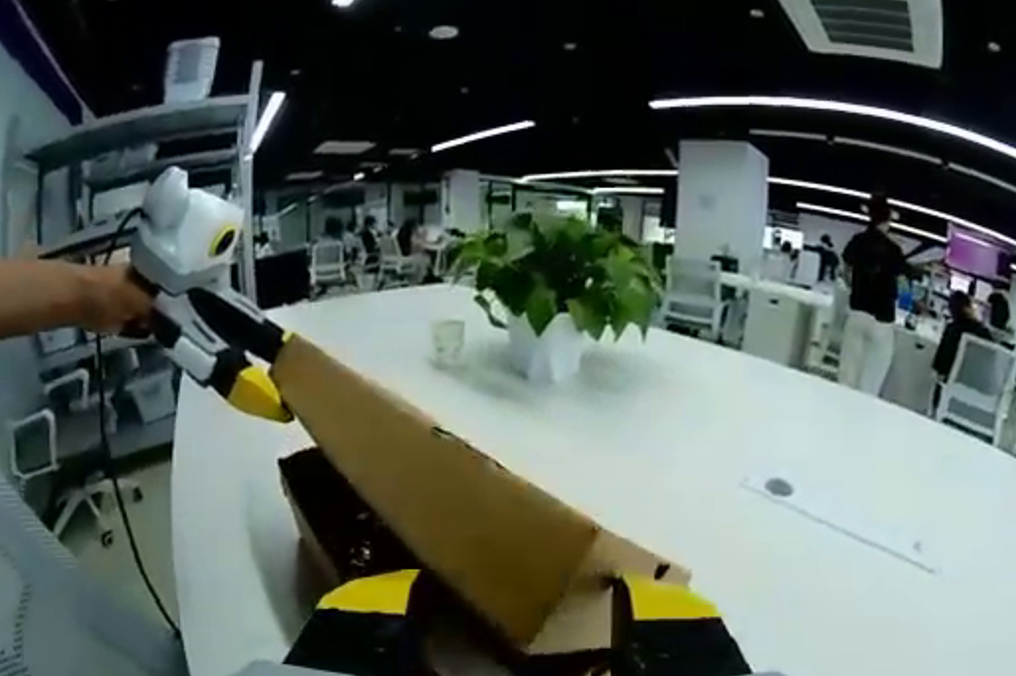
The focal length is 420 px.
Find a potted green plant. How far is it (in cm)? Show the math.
Location: (568, 279)
Opposite edges: (522, 214), (587, 334)
Apparent span = √((587 − 522)² + (334 − 214)²) = 136 px
True span ≈ 22.4 cm
Distance from the camera = focal length × true span / apparent span = 420 × 22.4 / 136 = 69.2 cm
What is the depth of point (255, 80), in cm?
130.2
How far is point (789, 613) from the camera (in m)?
0.258
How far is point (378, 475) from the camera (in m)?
0.149
